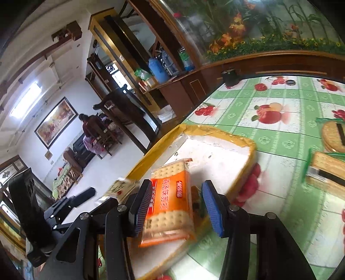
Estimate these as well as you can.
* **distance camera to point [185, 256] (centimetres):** 13
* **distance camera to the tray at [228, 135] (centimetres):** 20
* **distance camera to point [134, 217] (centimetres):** 7
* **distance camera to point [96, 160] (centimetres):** 330
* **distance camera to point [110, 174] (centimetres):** 220
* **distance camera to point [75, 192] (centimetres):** 268
